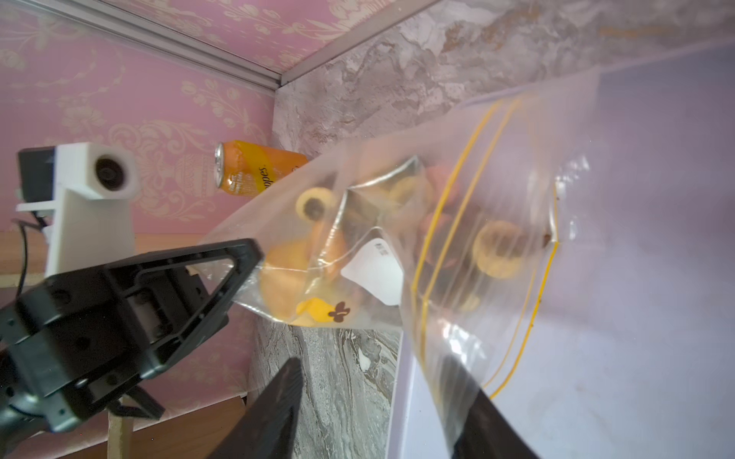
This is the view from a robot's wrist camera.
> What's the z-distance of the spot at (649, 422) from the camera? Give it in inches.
4.4 inches.
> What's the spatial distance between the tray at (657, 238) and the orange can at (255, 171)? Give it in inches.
13.4 inches.
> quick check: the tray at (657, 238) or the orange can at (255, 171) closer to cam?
The tray.
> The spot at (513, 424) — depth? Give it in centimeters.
15.3 centimeters.
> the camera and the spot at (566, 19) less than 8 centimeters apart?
No.
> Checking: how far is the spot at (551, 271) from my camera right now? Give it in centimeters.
14.1 centimeters.
